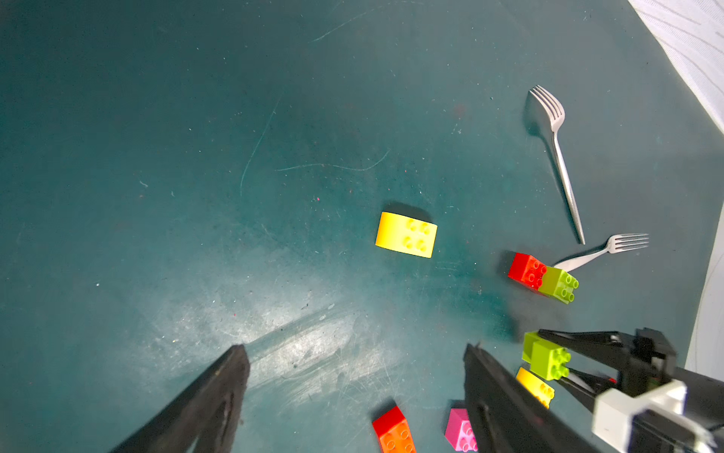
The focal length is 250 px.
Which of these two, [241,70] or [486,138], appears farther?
[486,138]

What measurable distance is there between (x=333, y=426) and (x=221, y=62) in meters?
0.315

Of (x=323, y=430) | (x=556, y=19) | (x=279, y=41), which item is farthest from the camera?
(x=556, y=19)

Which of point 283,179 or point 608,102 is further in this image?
point 608,102

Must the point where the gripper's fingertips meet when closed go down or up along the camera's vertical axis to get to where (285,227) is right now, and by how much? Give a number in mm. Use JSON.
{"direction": "up", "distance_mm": 43}

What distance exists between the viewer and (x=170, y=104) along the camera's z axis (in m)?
0.184

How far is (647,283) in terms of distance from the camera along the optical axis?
450 millimetres

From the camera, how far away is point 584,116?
0.359 meters

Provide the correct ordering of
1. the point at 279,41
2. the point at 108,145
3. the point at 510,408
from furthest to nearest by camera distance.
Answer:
1. the point at 279,41
2. the point at 108,145
3. the point at 510,408

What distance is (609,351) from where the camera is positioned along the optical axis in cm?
25.7

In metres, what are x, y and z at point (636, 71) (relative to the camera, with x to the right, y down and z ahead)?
(0.442, -0.218, 0.401)

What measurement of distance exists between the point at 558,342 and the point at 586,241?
17.5cm

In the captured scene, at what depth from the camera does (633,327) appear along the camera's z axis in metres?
0.440

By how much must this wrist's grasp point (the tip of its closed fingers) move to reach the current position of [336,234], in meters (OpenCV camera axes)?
(-0.020, -0.037, 0.140)

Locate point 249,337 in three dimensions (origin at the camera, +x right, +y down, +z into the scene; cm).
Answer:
(-9.1, 9.3, 21.3)

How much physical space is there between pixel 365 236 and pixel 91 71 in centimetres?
22.7

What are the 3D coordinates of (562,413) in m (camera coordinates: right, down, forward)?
(0.306, 0.273, 0.379)

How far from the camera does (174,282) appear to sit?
0.191 metres

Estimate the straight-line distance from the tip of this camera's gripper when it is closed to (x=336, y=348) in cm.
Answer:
16.2

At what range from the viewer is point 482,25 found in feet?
0.929

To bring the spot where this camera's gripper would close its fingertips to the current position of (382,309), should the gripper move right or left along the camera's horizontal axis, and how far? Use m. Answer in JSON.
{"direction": "right", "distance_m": 0.025}

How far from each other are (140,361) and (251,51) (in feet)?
0.773

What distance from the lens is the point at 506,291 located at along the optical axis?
1.059 feet

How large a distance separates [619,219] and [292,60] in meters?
0.530

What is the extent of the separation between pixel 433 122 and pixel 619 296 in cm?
44.1

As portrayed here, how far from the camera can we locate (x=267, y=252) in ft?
0.703

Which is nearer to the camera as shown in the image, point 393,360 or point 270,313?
point 270,313
